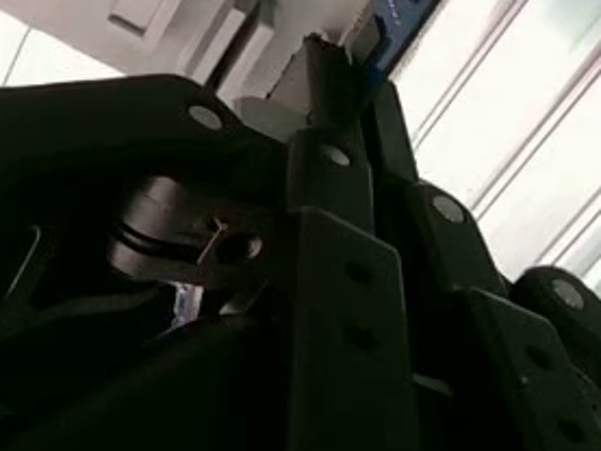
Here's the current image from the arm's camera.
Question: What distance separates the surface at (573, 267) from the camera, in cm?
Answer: Roughly 35.3 centimetres

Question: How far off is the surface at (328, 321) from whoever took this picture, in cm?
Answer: Roughly 8.8 centimetres

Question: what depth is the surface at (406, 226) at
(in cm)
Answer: Roughly 12.9 centimetres

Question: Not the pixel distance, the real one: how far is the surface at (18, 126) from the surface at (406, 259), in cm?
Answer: Roughly 5.7 centimetres

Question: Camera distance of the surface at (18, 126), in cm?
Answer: Roughly 9.5 centimetres

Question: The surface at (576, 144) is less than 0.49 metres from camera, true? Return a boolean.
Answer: True

